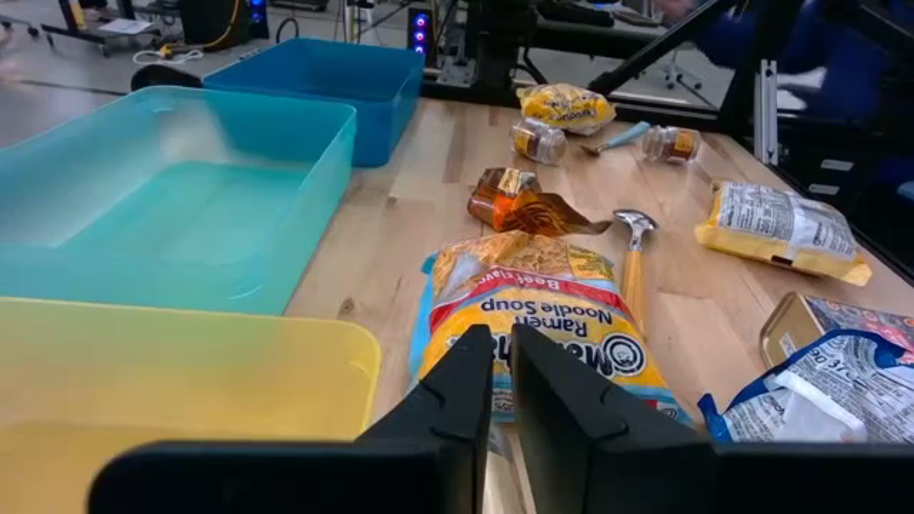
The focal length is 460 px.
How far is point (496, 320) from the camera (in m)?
0.224
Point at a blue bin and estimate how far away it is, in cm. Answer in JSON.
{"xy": [366, 77], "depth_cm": 65.2}
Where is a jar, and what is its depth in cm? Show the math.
Location: (537, 140)
Edges: (512, 131), (565, 152)
Apparent span = √((565 − 512)² + (152 − 131)²) = 57 px
True span ≈ 6.5 cm
Distance = focal length × true span / apparent span = 460 × 6.5 / 57 = 52.5 cm
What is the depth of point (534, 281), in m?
0.251
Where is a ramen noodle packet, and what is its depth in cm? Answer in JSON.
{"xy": [776, 227], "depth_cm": 37.1}
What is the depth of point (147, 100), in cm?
37.8
